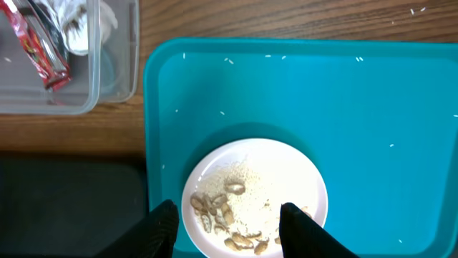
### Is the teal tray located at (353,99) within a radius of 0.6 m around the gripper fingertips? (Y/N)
Y

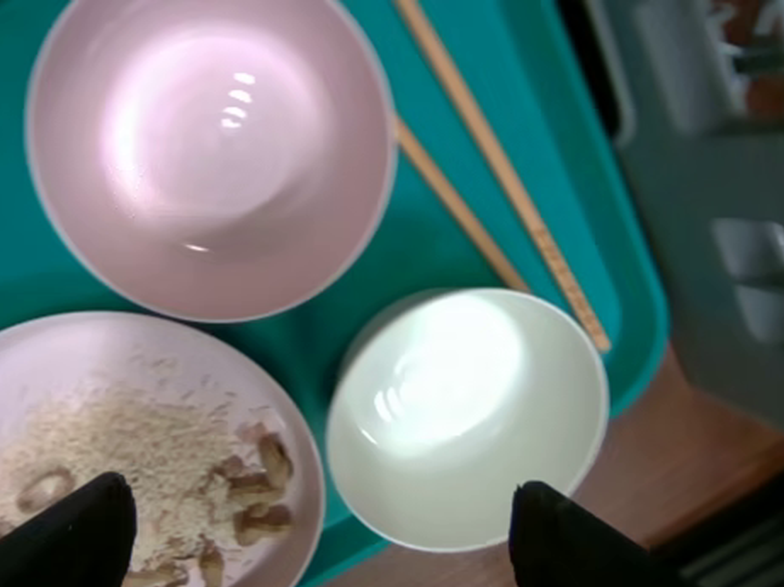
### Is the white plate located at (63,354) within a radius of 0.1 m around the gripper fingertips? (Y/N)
N

